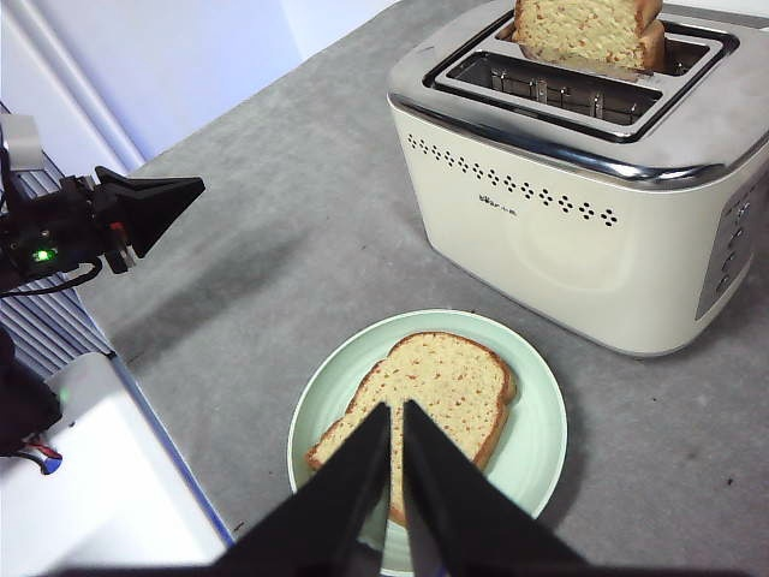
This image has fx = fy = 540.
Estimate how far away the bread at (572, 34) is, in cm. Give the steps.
Actual size ≈ 9.9 cm
Opposite edges: (513, 34), (663, 34)
Size in pixels = 663 - 513 = 150 px
Depth = focal length * actual size / size in pixels = 540 * 9.9 / 150 = 35.6 cm
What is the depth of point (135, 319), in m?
0.568
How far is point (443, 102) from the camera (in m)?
0.357
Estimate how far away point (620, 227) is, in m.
0.302
